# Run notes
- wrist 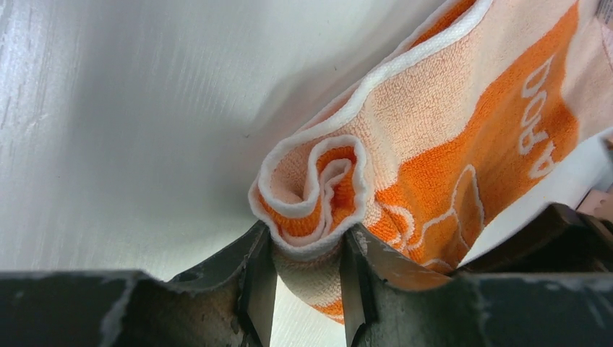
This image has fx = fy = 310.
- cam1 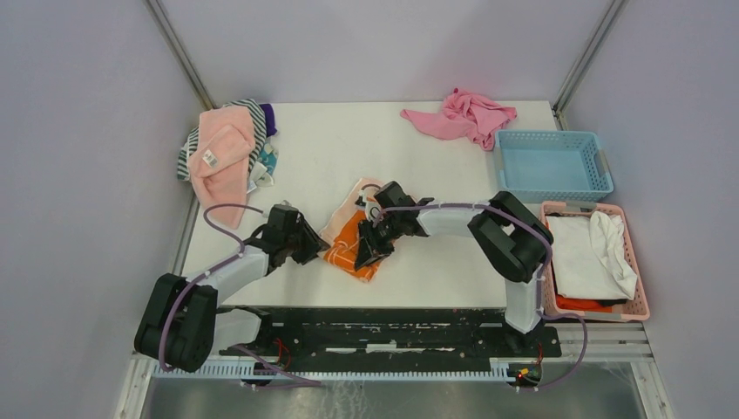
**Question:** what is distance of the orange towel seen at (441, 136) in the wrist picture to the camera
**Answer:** approximately 158 mm

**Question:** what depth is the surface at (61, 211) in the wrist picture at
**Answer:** approximately 98 mm

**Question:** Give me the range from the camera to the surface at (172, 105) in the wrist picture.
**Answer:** approximately 103 mm

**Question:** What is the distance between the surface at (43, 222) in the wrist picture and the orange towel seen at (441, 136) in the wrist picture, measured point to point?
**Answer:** approximately 166 mm

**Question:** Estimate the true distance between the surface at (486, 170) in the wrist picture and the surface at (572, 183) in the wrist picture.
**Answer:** approximately 328 mm

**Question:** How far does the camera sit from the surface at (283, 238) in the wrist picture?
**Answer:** approximately 122 mm

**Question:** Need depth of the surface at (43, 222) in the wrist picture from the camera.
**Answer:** approximately 97 mm

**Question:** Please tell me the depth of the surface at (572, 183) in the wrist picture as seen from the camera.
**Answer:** approximately 427 mm

